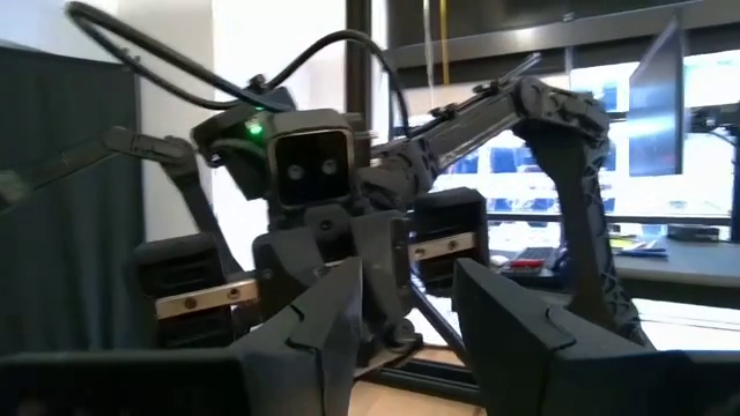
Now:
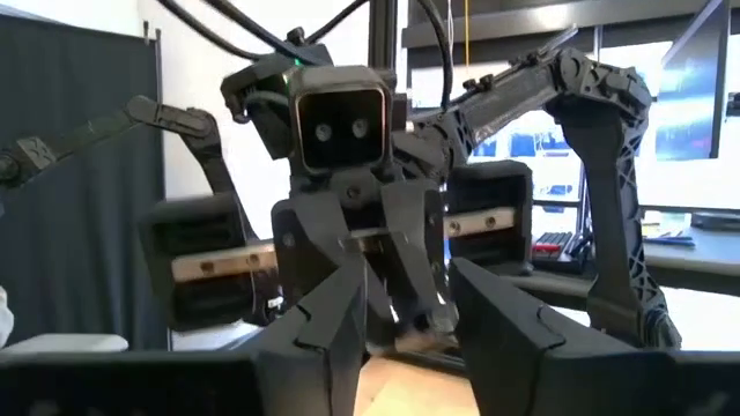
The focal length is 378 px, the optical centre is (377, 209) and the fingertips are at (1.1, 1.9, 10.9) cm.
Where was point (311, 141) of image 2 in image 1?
[284, 181]
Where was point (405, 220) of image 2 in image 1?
[374, 248]
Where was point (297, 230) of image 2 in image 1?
[275, 263]
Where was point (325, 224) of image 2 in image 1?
[301, 256]
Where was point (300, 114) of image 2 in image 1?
[274, 156]
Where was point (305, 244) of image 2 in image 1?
[283, 276]
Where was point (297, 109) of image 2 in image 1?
[271, 151]
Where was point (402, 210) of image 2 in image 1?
[371, 240]
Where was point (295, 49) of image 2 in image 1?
[257, 97]
